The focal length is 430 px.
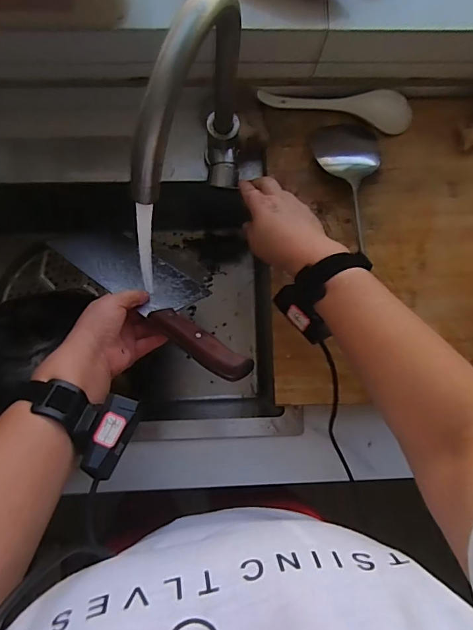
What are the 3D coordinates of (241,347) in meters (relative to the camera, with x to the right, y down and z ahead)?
(0.008, 0.061, 0.781)

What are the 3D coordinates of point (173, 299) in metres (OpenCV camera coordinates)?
(-0.075, -0.018, 0.509)

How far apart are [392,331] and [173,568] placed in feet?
0.81

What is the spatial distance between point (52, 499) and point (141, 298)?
22.0 cm

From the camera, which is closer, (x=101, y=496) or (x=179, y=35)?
(x=179, y=35)

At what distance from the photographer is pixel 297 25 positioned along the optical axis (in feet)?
1.67

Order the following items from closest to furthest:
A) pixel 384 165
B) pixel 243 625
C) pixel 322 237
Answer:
pixel 243 625
pixel 322 237
pixel 384 165

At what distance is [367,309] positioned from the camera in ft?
1.23

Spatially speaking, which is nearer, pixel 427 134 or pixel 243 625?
pixel 243 625

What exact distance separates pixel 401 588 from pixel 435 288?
1.540ft

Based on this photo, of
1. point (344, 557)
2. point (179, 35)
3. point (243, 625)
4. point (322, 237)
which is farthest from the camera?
point (322, 237)

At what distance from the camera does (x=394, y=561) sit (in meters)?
0.21

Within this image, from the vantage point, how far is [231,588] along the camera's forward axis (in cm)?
20.1

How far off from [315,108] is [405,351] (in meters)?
0.41

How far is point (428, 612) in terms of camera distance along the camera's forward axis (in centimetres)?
18.2

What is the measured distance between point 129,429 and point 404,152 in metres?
0.51

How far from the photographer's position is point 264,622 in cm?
18.5

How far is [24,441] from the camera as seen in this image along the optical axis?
1.070 ft

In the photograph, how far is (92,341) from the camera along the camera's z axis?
0.42 meters

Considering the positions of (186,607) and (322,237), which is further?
(322,237)

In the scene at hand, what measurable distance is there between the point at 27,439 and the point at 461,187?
0.62 m

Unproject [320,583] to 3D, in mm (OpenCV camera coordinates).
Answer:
(39, 125, 198)

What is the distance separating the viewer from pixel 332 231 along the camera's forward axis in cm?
57.6
